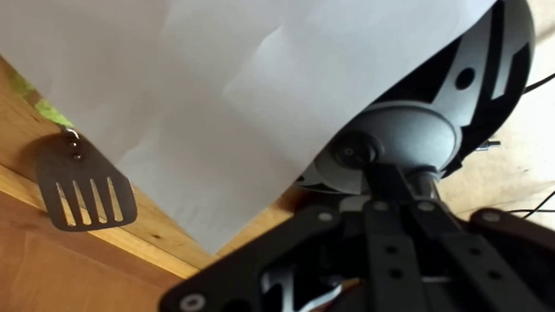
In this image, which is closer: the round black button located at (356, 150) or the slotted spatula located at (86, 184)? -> round black button
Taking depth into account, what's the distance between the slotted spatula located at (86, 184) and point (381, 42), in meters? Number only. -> 0.253
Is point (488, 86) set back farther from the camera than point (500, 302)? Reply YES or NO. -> YES
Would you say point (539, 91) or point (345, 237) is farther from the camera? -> point (539, 91)
